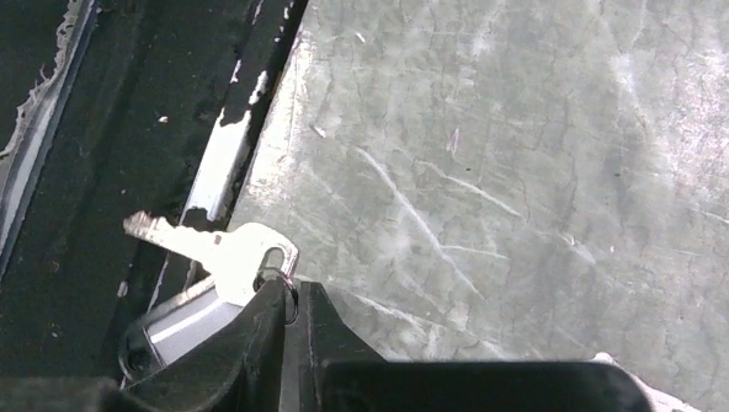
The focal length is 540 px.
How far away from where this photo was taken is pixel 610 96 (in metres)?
0.159

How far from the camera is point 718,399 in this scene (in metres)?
0.148

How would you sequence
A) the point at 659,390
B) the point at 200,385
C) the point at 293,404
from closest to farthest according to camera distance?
the point at 293,404
the point at 200,385
the point at 659,390

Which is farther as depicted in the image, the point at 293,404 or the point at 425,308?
the point at 425,308

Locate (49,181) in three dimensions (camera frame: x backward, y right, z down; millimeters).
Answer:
(-160, -100, -8)

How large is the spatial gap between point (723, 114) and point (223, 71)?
0.143 m

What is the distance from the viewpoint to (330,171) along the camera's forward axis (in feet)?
0.524

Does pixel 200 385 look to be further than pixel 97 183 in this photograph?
No

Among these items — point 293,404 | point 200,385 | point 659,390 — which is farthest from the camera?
point 659,390

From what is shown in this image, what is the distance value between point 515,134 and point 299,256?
7.1cm

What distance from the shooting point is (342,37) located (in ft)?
0.539

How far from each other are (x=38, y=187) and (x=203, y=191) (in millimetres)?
54

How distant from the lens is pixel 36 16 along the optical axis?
0.537ft

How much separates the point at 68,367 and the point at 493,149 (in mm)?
144

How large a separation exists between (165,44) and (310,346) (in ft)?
0.379

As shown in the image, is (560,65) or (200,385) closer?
(200,385)

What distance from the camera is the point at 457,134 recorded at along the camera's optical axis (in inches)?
6.27

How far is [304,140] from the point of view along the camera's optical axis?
6.34 inches

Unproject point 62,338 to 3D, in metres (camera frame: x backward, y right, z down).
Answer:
(-0.156, -0.094, 0.041)

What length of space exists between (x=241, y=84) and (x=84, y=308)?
0.279 feet

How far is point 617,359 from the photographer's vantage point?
0.150 metres

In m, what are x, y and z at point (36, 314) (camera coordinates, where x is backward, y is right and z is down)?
(-0.156, -0.103, 0.034)

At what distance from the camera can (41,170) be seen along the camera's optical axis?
6.31 inches
